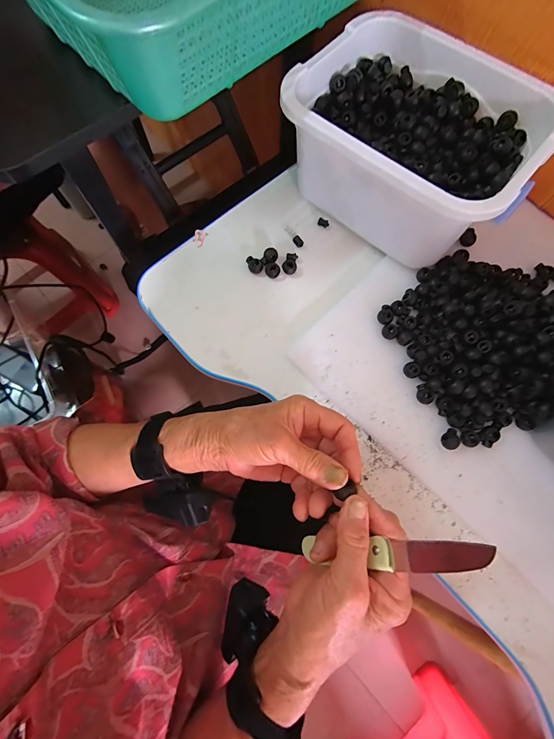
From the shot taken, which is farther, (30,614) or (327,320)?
(327,320)

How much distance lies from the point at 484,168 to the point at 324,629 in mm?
450

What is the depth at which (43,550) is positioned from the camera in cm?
23.0

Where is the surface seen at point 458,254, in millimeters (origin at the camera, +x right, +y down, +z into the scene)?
(221, -139, 397)

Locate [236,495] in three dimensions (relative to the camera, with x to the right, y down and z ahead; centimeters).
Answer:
(-5.7, 17.8, 46.1)

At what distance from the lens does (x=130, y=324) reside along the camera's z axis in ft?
3.54

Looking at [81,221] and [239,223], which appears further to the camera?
[81,221]

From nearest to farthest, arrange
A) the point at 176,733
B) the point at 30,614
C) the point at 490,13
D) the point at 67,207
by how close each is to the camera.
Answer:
the point at 30,614 < the point at 176,733 < the point at 490,13 < the point at 67,207

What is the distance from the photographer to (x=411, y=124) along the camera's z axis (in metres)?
0.36

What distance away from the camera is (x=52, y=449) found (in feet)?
1.00

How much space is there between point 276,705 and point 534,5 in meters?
0.68

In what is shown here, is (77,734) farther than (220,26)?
No

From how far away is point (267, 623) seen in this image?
287 millimetres

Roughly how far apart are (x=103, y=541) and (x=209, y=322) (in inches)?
9.52

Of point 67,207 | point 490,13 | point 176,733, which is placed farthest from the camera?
point 67,207

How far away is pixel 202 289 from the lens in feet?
1.31

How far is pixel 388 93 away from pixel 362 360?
306 millimetres

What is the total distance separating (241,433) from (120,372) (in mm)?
882

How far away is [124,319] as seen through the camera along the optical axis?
1.08 metres

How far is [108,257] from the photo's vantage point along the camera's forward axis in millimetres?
1136

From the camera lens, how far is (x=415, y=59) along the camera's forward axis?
0.38m

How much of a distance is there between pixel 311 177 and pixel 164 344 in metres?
0.78

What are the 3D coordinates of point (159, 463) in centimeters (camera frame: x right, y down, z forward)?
(-10.6, 8.4, 29.3)
